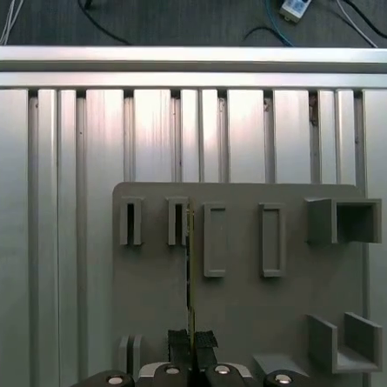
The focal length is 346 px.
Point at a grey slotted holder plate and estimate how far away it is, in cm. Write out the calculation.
Position in the image: (247, 304)
Endpoints: (113, 287), (362, 290)
Apparent span = √((362 - 113)² + (290 - 287)²) = 249 px
True span ≈ 20.7 cm
Depth = focal length · true span / apparent span = 346 · 20.7 / 249 = 28.8 cm
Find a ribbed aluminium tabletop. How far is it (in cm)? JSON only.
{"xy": [4, 262], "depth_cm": 28.2}
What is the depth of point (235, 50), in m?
0.293
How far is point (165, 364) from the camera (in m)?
0.119
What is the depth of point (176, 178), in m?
0.291
